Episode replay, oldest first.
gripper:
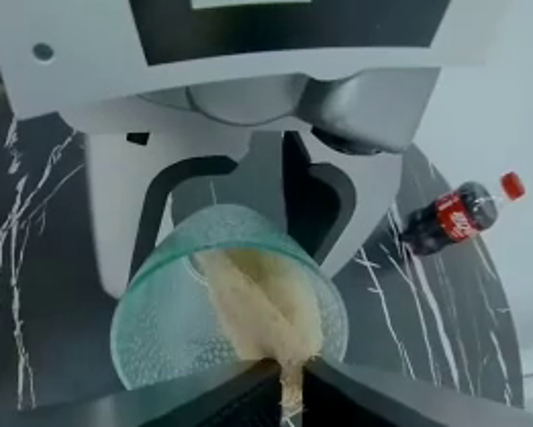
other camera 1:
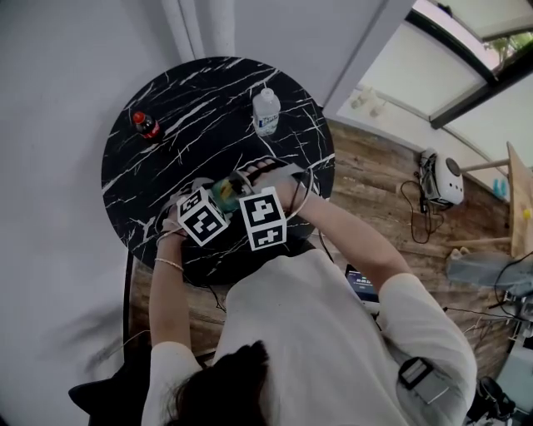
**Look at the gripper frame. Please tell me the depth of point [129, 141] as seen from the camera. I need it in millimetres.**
87mm

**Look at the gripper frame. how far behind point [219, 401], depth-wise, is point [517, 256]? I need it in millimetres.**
582mm

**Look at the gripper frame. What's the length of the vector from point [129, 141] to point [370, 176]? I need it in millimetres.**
84mm

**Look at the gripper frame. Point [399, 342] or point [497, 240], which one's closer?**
Point [399, 342]

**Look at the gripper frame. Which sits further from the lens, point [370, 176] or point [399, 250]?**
Point [399, 250]

